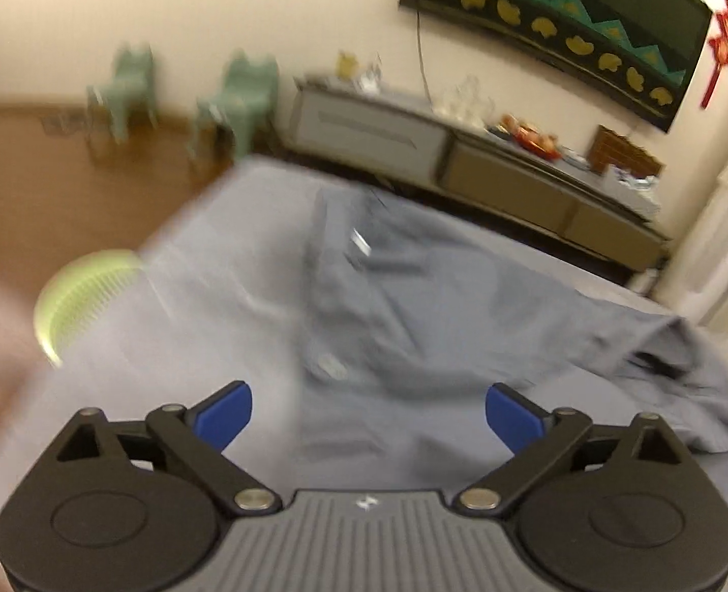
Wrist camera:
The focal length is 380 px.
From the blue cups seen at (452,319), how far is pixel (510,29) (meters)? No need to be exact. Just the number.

blue cups not found

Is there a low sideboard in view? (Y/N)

Y

